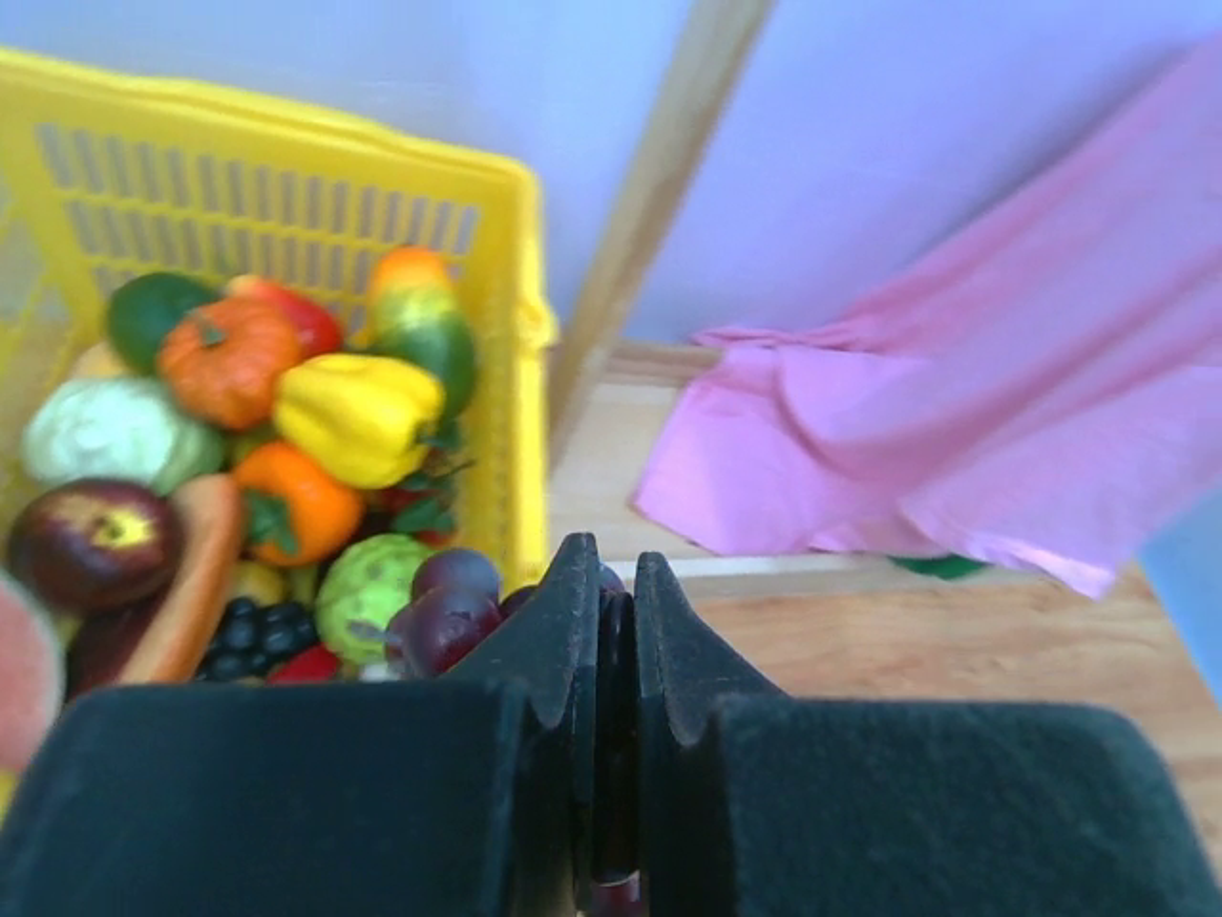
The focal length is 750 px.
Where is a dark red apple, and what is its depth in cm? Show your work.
Pixel: (96, 545)
Edge pixels: (71, 484), (120, 606)
Size in the image = √((120 − 71)² + (606 − 484)²) = 131 px
True size ≈ 6.8 cm
Distance from the camera = focal length × true size ÷ size in the image = 750 × 6.8 ÷ 131 = 38.9 cm
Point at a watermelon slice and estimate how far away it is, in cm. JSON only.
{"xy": [31, 658], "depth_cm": 37.1}
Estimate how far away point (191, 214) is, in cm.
46.9
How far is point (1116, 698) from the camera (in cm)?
71.3
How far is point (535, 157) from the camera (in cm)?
55.4
